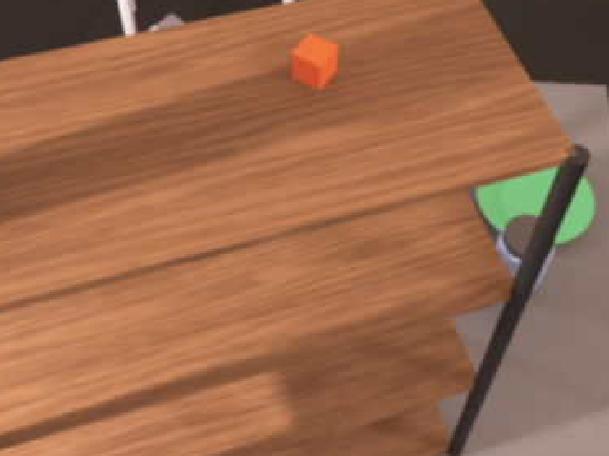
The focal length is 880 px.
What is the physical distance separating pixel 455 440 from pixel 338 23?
551 millimetres

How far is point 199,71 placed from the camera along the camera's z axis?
63.1cm

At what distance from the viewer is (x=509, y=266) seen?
113.1 centimetres

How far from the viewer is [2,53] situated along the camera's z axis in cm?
242.1

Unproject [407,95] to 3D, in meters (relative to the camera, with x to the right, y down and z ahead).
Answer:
(0.073, -0.093, 0.620)

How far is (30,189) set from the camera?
0.570 meters

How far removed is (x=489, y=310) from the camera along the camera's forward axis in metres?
1.166

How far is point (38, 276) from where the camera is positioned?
21.01 inches

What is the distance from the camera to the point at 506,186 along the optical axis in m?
1.280

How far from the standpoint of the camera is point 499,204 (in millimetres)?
1260

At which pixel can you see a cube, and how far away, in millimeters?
(314, 61), 606 millimeters

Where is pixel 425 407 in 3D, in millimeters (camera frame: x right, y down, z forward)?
(150, 221, 1079)
